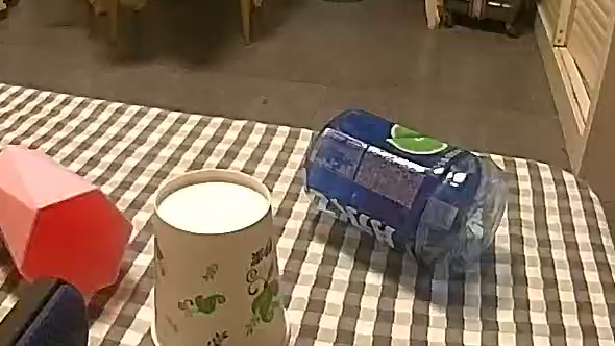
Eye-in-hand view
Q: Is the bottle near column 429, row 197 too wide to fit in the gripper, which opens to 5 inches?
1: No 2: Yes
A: 1
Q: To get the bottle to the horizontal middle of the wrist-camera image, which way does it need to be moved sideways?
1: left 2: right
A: 1
